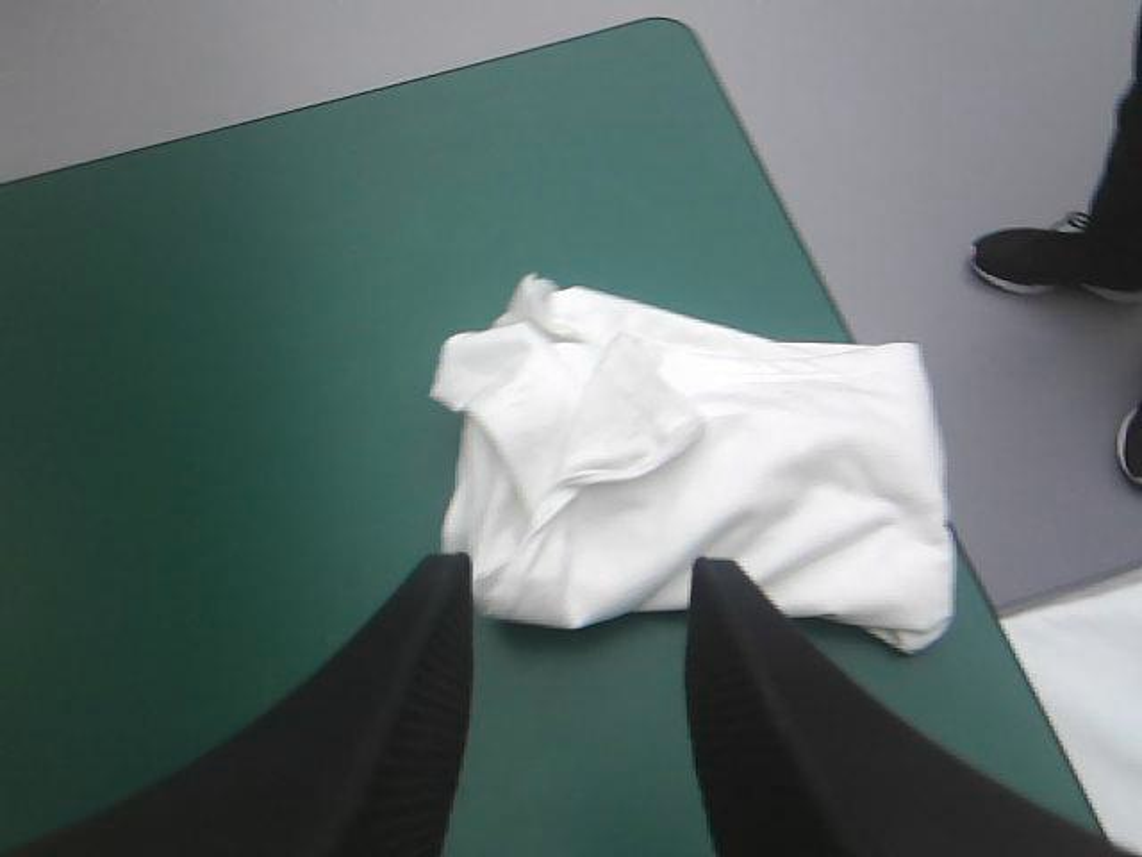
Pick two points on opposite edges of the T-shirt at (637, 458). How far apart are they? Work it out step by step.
Physical span ≈ 26.7 cm
Edges: (459, 446), (945, 479)
Apparent span = sqrt((945 - 459)^2 + (479 - 446)^2) = 487 px
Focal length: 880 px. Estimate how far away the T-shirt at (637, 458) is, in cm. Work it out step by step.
Distance from the camera = focal length * physical span / apparent span = 880 * 26.7 / 487 = 48.2 cm
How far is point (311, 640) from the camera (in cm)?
46.5
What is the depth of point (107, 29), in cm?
71.2
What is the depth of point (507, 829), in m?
0.419
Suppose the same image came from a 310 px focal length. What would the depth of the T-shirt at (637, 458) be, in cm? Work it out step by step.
Distance from the camera = focal length * physical span / apparent span = 310 * 26.7 / 487 = 17.0 cm
